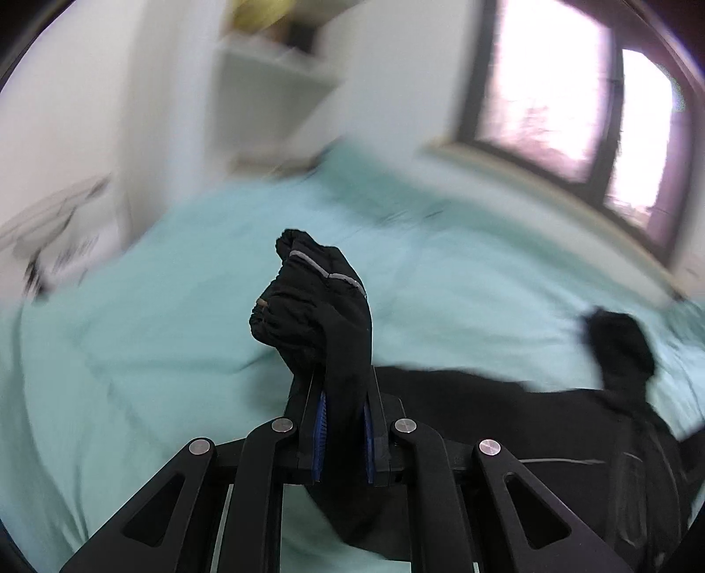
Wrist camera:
front-most of point (x=322, y=384), the bed located at (x=154, y=308): point (x=322, y=384)
point (x=422, y=126) depth (from camera) (centimetres): 67.3
point (x=178, y=135) vs point (x=558, y=264) nearer: point (x=178, y=135)
camera range to point (x=463, y=452) (centimetres): 6.6
camera-to-point (x=554, y=378) distance (centimetres): 33.7
depth of point (x=152, y=378) (centimetres): 21.0
the bed located at (x=154, y=308) distance from point (x=463, y=452) (centimetres): 33.8
